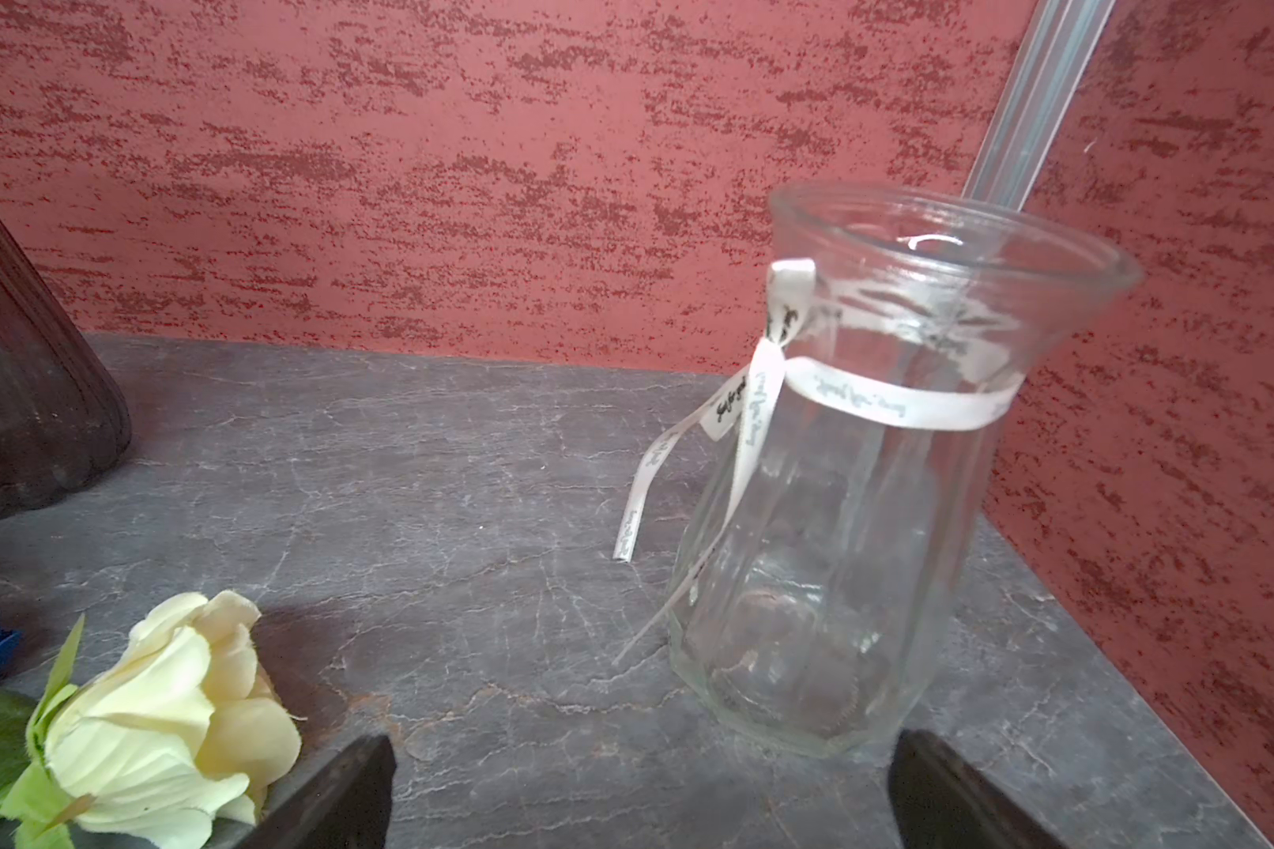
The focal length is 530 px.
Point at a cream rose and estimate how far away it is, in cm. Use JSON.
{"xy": [173, 739], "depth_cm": 14.6}
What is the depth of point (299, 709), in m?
0.205
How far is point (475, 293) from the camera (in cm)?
44.7
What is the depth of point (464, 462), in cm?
33.7
